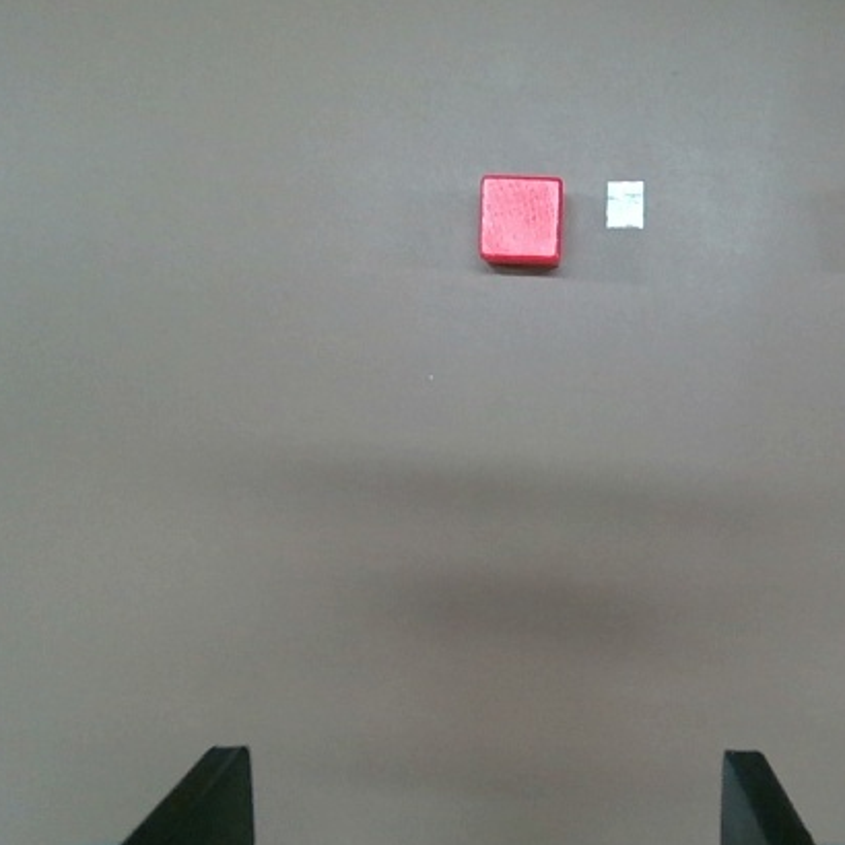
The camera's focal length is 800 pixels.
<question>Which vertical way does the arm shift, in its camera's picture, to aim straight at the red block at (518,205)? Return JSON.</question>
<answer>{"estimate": "up"}</answer>
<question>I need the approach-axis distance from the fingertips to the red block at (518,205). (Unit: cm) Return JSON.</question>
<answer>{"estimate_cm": 34.1}</answer>
